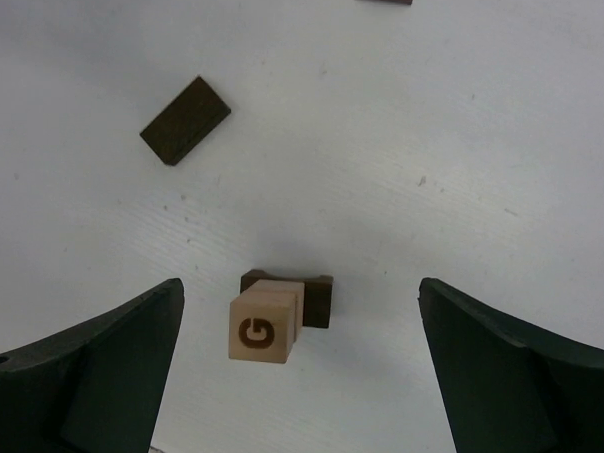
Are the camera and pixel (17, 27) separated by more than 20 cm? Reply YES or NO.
YES

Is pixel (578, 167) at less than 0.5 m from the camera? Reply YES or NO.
YES

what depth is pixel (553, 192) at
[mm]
Roughly 256 mm.

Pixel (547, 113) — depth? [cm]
Maybe 25.4 cm.

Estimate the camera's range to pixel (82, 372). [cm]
About 8.1 cm.

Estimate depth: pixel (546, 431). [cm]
Around 7.1 cm.

